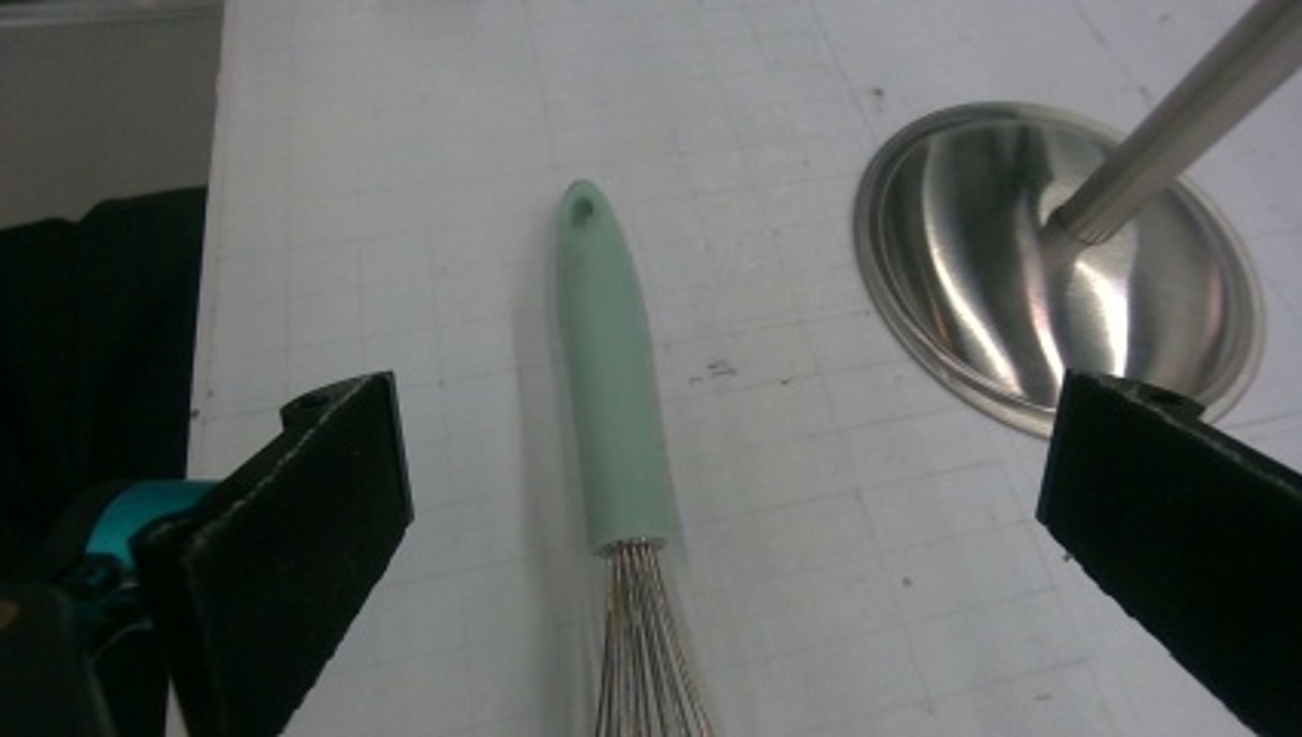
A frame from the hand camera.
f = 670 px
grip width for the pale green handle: 24 millimetres
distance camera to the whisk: 171 millimetres
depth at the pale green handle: 197 millimetres
